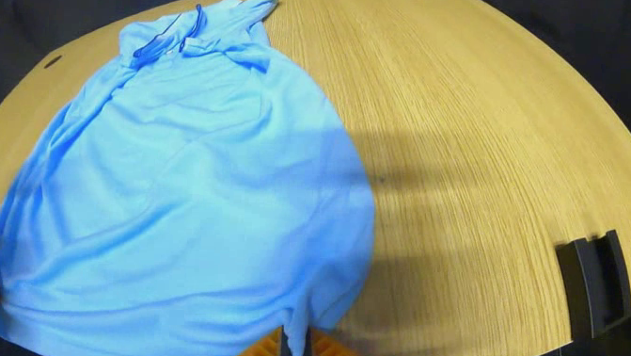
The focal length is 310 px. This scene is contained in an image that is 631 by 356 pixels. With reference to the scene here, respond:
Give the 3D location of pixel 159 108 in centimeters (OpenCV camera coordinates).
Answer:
(-13.7, -7.3, 23.8)

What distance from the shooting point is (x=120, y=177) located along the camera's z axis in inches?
7.53

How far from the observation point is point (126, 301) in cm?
13.4

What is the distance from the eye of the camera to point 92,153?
21.3cm

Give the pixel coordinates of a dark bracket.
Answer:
(593, 282)

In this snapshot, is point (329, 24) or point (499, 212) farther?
point (329, 24)

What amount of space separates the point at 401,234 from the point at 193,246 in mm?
115

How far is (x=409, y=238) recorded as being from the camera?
0.505ft

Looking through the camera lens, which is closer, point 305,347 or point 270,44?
point 305,347

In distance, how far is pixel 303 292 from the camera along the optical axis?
13.6cm

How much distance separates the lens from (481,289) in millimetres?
132

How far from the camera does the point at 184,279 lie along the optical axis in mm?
143

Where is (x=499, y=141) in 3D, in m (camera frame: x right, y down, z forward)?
(0.136, -0.033, 0.192)

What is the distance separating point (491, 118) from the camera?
207 mm

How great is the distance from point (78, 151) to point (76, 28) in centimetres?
65.7

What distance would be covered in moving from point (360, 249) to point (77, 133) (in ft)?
0.953

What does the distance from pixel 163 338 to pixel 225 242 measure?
0.071m

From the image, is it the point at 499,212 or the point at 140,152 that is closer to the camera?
the point at 499,212
